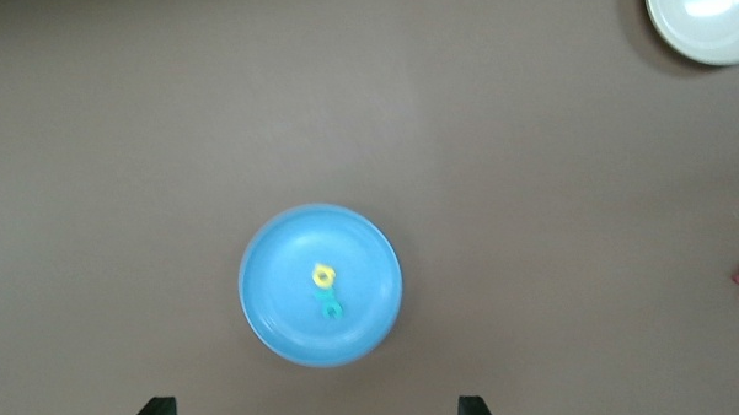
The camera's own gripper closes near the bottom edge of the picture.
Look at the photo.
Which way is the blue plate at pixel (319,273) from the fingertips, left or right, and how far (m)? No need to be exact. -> 0.03 to the left
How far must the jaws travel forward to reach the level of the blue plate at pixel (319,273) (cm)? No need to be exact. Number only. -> 43
